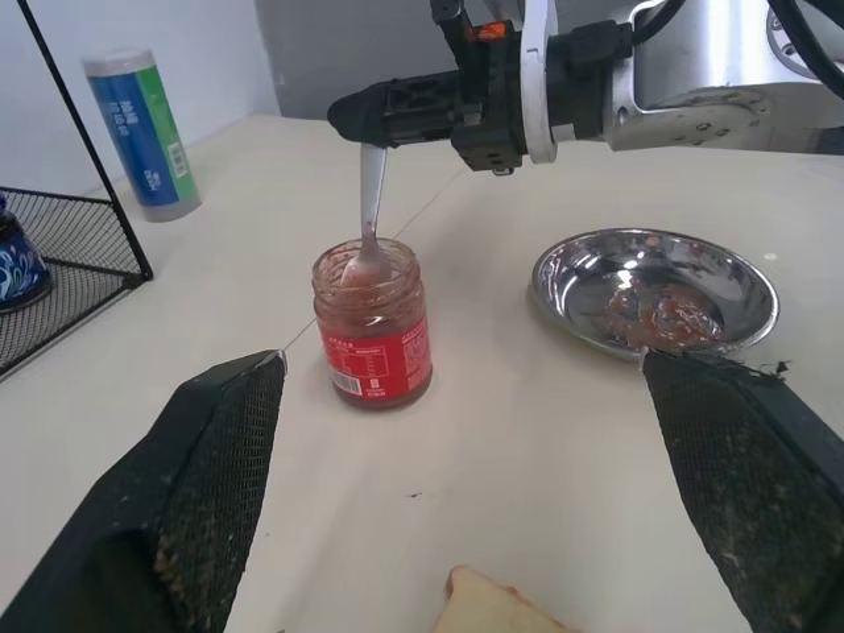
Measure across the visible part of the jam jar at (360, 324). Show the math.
Real size ~ 5.7 cm
Endpoints: (319, 329), (425, 318)
Apparent size = sqrt((425 - 319)**2 + (329 - 318)**2) = 107 px
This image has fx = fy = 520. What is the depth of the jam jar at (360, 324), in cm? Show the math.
Depth = focal length * real size / apparent size = 520 * 5.7 / 107 = 27.7 cm
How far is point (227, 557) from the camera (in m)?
0.071
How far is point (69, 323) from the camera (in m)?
0.377
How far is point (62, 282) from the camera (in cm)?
43.3
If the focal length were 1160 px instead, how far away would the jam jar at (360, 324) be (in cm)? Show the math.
Depth = focal length * real size / apparent size = 1160 * 5.7 / 107 = 61.8 cm
